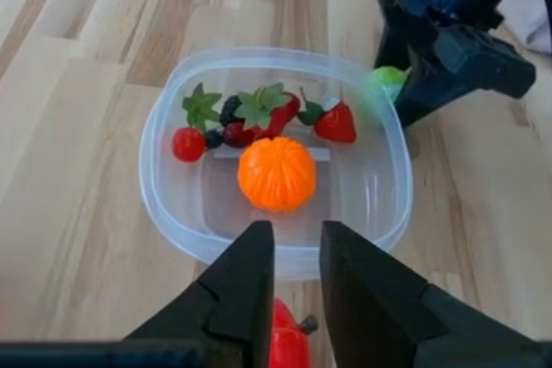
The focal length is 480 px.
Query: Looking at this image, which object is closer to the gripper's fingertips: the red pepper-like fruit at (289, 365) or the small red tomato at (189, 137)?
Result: The red pepper-like fruit.
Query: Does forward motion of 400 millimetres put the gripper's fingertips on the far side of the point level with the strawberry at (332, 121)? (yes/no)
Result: Yes.
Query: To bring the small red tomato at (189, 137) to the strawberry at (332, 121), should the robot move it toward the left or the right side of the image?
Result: Right.
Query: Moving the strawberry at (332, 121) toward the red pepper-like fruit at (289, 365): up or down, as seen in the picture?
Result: Down.
